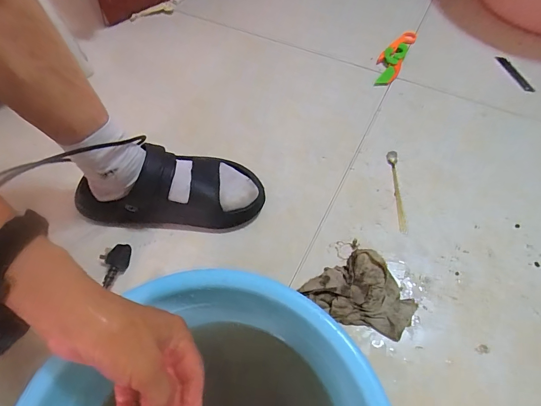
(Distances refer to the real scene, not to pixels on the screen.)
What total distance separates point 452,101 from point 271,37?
0.41 m

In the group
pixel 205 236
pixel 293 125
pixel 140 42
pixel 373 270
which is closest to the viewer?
pixel 373 270

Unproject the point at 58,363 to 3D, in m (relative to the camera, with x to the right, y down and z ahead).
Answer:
(-0.203, 0.154, 0.335)

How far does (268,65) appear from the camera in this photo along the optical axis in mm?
733

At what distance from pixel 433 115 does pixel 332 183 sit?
0.24 m

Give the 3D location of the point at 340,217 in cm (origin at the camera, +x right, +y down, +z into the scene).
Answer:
(11.0, 2.3, 54.9)

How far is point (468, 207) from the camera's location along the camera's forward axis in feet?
1.77

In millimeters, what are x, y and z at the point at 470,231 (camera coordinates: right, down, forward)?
(301, 43, 523)

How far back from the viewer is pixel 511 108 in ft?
2.08

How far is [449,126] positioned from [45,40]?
1.976 feet

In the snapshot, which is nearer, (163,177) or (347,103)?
(163,177)

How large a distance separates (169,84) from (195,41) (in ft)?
0.49

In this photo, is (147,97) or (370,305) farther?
(147,97)

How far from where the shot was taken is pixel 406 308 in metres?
0.47

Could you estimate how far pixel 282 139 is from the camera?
635 mm

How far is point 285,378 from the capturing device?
411mm

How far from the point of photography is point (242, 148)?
2.129ft

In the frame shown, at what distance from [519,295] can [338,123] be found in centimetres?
37.9

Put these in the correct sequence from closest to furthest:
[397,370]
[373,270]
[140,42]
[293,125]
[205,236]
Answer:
[397,370]
[373,270]
[205,236]
[293,125]
[140,42]

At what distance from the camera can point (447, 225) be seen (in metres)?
0.53

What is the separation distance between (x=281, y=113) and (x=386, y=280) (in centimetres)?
35.8

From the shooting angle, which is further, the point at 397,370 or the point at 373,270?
the point at 373,270

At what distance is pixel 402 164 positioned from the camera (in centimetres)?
59.7
